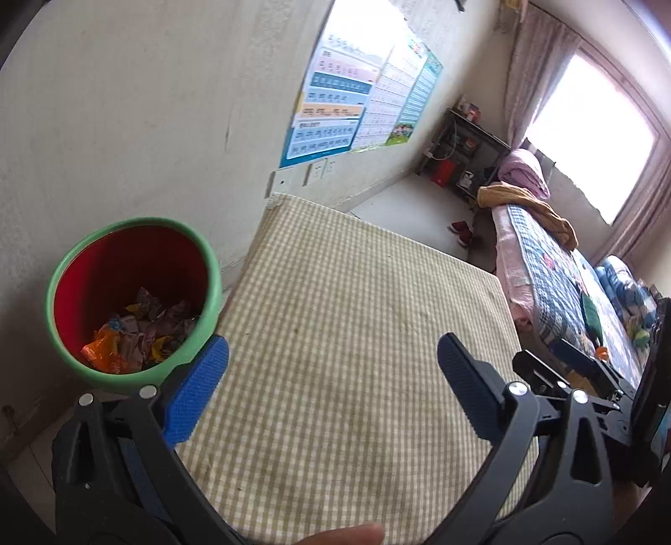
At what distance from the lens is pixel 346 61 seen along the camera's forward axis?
1.841 ft

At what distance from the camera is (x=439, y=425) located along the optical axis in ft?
0.864

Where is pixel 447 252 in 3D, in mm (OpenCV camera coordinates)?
(694, -63, 1478)

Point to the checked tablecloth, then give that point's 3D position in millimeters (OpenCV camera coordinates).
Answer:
[357,273], at (37, 17, 409)

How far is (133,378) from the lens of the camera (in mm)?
168

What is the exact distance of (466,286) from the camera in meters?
0.487

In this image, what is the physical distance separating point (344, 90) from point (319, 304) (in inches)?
25.97

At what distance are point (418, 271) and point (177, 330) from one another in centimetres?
44.1

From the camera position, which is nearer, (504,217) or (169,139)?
(169,139)

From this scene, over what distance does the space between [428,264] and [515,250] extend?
21.20 inches

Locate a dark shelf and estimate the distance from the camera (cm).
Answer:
(466, 155), 217.5 cm

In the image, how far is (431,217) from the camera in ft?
5.685

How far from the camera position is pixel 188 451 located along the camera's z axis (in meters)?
0.165

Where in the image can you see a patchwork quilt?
(558, 268)

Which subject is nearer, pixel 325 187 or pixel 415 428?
pixel 415 428

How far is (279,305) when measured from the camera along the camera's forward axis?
321 millimetres

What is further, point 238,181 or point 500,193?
point 500,193

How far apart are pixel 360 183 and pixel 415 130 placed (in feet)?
2.099

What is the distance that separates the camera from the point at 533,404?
51 millimetres

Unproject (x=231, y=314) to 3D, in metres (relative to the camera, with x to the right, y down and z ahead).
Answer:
(-0.122, 0.062, 0.287)
